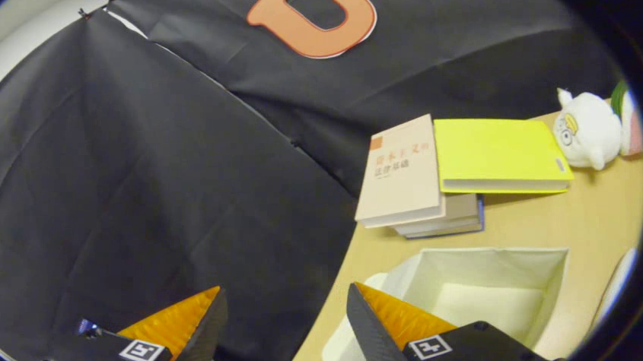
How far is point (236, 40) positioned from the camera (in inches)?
23.05

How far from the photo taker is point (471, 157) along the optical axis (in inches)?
14.74

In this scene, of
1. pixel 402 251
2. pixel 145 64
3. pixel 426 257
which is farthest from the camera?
pixel 145 64

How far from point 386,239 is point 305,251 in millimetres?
394

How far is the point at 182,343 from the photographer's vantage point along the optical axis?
0.066 metres

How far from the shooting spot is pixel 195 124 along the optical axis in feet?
2.216

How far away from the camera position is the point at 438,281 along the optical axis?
1.045 feet

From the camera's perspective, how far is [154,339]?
63 mm

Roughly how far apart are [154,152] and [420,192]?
71.0 cm

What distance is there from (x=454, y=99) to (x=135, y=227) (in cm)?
97.3

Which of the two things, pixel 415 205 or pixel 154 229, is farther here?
pixel 154 229

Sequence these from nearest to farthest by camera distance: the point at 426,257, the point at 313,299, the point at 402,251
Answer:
the point at 426,257 → the point at 402,251 → the point at 313,299

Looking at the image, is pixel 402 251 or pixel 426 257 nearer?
pixel 426 257

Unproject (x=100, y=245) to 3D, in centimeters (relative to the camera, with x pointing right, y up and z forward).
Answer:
(-65.0, -21.9, 47.8)

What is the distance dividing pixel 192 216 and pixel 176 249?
0.133m

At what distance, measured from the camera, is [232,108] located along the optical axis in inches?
28.93

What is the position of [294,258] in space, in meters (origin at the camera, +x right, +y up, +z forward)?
(-0.092, -0.321, 0.834)

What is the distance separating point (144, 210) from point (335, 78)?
2.311ft

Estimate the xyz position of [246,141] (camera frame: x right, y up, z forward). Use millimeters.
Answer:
(-237, 146, 760)

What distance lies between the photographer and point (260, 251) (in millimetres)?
773

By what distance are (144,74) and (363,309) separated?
899 mm

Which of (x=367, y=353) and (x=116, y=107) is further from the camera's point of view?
(x=116, y=107)

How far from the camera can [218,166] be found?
71.1 cm
